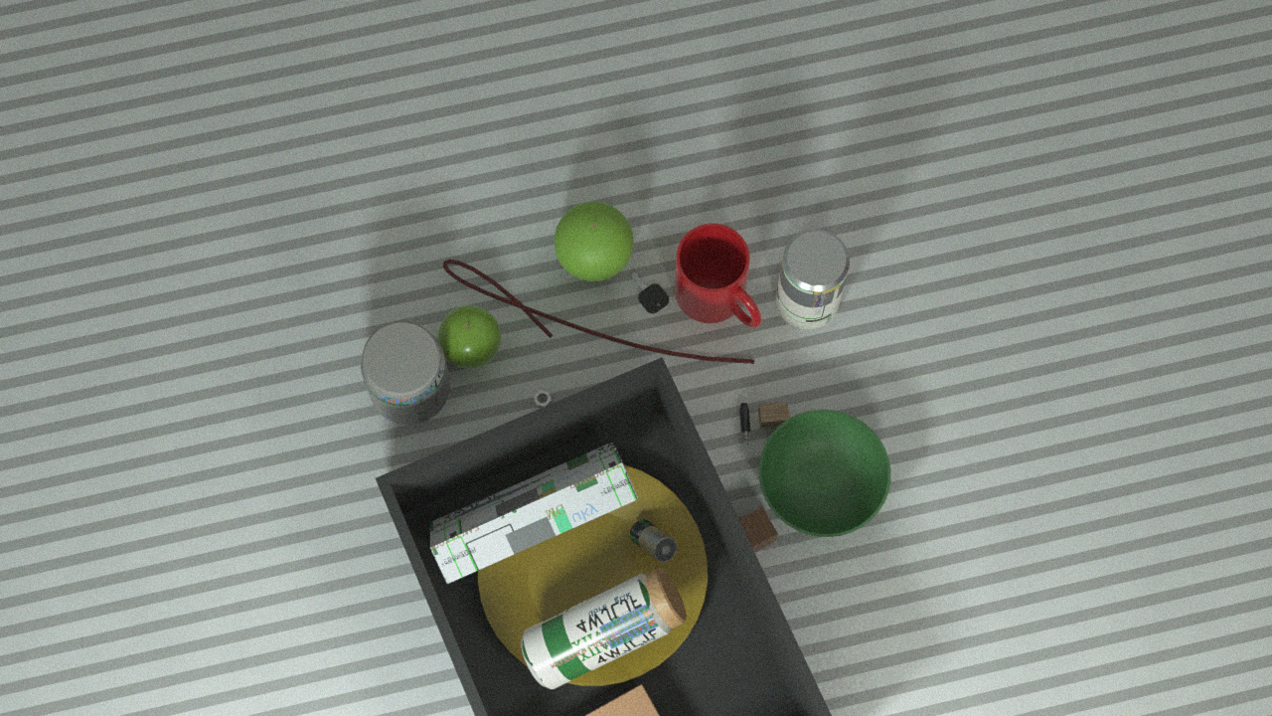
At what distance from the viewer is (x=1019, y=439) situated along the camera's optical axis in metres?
2.206

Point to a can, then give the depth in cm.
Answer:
(812, 278), 213.0 cm

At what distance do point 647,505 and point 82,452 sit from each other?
1.886 ft

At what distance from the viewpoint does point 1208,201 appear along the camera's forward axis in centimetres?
228.9

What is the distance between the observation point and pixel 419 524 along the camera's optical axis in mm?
2173

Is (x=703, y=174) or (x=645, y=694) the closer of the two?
(x=645, y=694)

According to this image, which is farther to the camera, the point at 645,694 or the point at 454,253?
the point at 454,253

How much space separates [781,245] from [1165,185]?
0.413 meters

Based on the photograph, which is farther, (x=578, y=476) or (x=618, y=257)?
(x=618, y=257)

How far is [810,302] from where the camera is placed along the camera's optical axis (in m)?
2.162

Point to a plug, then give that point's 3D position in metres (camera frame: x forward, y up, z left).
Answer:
(744,421), at (2.201, -0.064, -0.110)

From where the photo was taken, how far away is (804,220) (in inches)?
89.84

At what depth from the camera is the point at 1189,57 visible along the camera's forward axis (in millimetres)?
2343

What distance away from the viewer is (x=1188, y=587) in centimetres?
215.7

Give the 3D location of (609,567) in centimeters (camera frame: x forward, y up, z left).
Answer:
(215.6, -20.8, 2.6)

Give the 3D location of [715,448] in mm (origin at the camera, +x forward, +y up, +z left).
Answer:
(2202, -92, -80)

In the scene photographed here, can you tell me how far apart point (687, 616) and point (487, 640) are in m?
0.198

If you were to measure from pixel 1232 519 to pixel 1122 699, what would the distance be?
0.719 feet

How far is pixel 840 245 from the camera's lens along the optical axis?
7.027 feet
